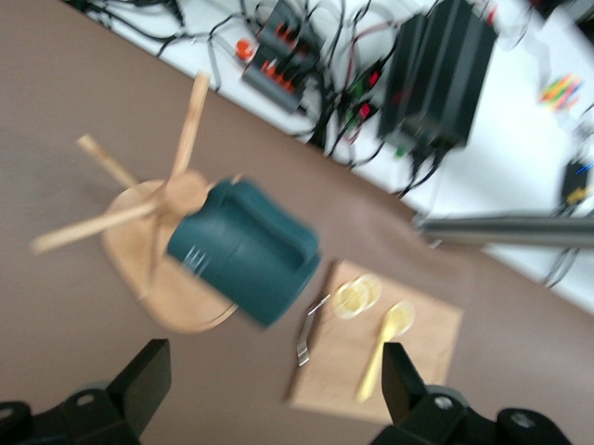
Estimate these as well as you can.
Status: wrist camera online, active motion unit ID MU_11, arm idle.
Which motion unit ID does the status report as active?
The active motion unit ID is MU_11.
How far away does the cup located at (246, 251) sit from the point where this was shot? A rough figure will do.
approximately 248 mm
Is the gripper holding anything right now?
No, the black jaws are open with nothing between them.
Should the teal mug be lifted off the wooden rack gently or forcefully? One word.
Gently
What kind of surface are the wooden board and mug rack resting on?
They are on a plain brown surface.
